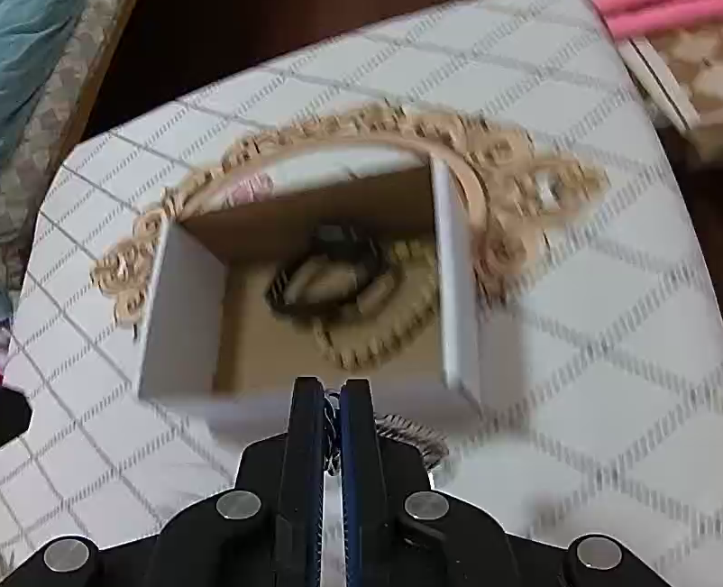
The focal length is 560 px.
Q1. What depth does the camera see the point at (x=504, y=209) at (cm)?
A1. Maybe 33.0cm.

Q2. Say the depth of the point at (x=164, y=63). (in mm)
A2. It's 1383mm away.

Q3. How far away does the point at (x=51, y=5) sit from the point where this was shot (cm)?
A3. 67.5cm, roughly.

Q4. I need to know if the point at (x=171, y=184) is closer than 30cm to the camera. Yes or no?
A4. no

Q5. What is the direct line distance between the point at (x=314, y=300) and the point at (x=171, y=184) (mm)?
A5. Roughly 215mm in a straight line.

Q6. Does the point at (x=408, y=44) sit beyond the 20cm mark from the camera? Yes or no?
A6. yes

